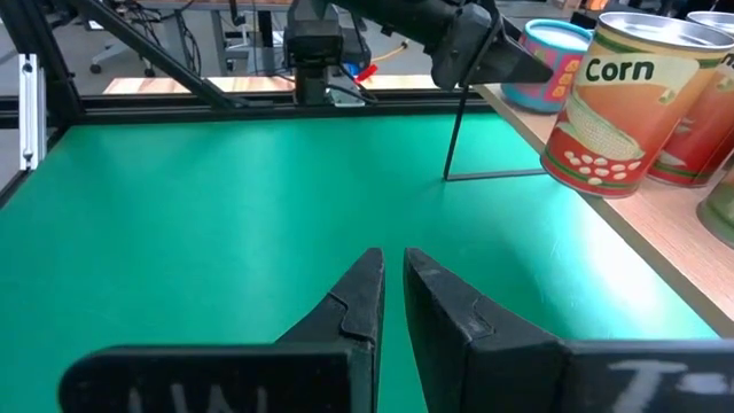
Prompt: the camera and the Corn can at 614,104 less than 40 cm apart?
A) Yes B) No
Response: A)

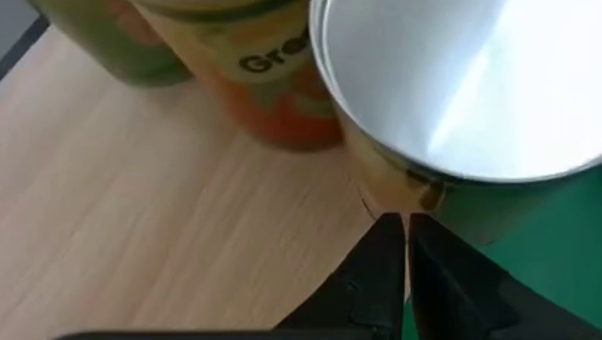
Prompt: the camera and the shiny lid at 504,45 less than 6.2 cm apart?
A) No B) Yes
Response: A)

